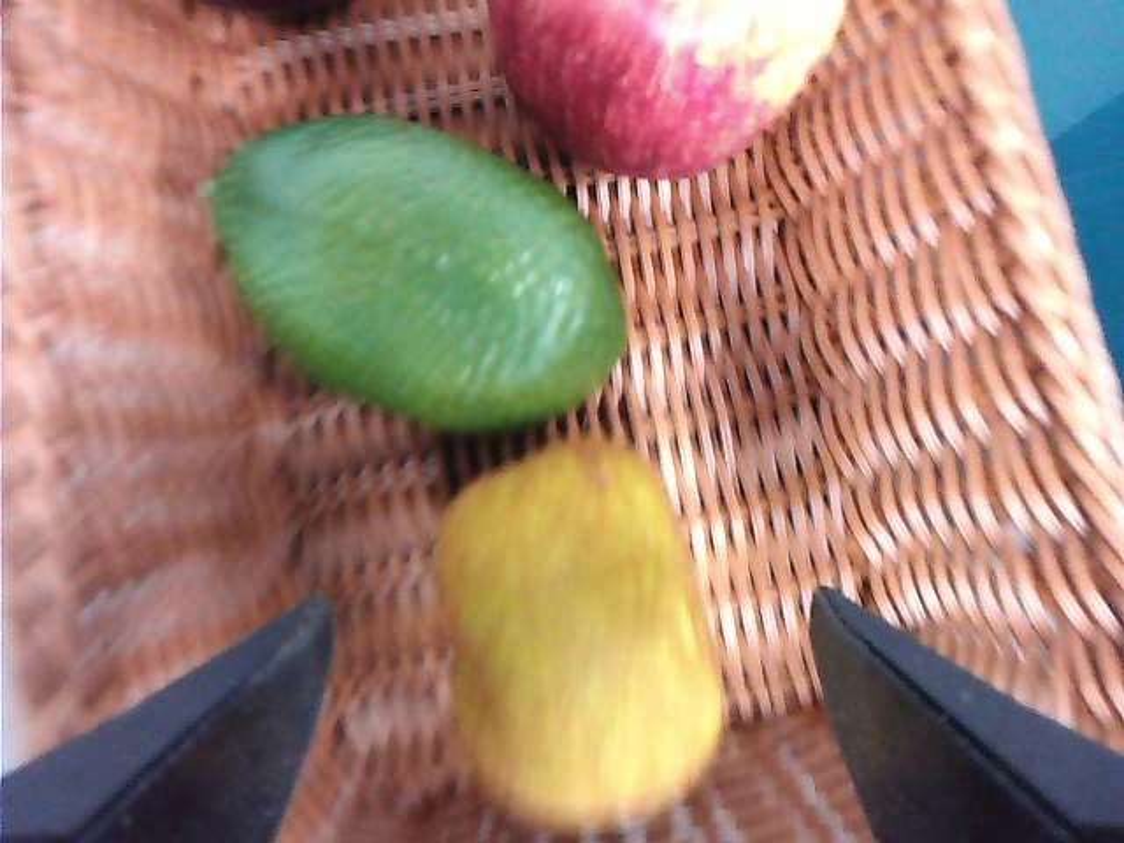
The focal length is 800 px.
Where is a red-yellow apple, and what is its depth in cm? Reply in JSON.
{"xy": [659, 69], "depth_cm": 14.5}
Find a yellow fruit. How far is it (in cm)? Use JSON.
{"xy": [580, 650], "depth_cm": 14.0}
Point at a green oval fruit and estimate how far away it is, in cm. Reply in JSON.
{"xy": [422, 274], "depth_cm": 14.3}
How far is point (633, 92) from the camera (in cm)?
14.9
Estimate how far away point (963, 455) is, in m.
0.166
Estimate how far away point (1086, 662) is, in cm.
15.0
